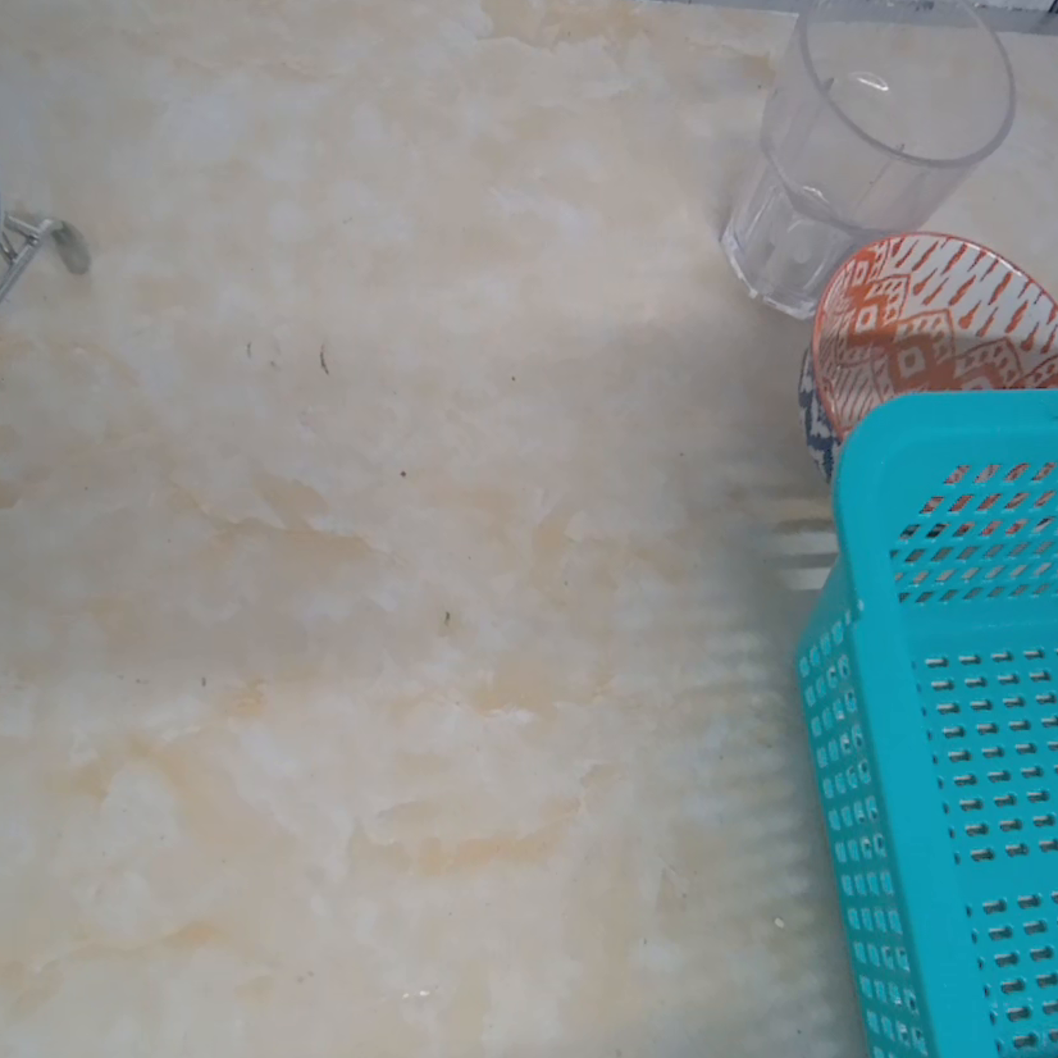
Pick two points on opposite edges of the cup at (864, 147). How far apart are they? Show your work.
Physical size ≈ 7.1 cm
Endpoints: (765, 108), (957, 184)
Size in the image = √((957 - 765)² + (184 - 108)²) = 206 px
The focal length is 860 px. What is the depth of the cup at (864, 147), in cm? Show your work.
Distance from the camera = focal length × physical size / size in the image = 860 × 7.1 / 206 = 29.6 cm
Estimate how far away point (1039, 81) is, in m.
0.443
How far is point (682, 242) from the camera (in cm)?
37.1
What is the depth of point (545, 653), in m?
0.314
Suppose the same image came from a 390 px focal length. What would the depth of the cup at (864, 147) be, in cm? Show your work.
Distance from the camera = focal length × physical size / size in the image = 390 × 7.1 / 206 = 13.4 cm
